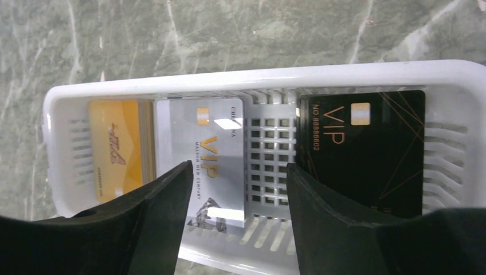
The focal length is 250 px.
Two claims: the orange-gold credit card at (118, 124) is to the left of the pale credit card at (199, 123), or the orange-gold credit card at (118, 124) is to the right of the pale credit card at (199, 123), from the camera's view. Which direction appears in the false claim: right or left?
=> right
Suppose someone mistakenly exchanged the positions of the black card at (360, 136) and the orange-gold credit card at (118, 124). Would the black card at (360, 136) end up on the right or left of the orange-gold credit card at (118, 124) from this camera's view?
=> left
If a portrait-mode effect kept the foreground crisp and blurred the background, which of the orange-gold credit card at (118, 124) or the black card at (360, 136) would end up blurrier?
=> the orange-gold credit card
If the black card at (360, 136) is ranked as less distant from the camera than the orange-gold credit card at (118, 124), is that ranking correct or wrong?
=> correct
Which side of the pale credit card at (199, 123) needs a block so the black card at (360, 136) can't slide sideways into it, left or right, from the camera's view?
=> right
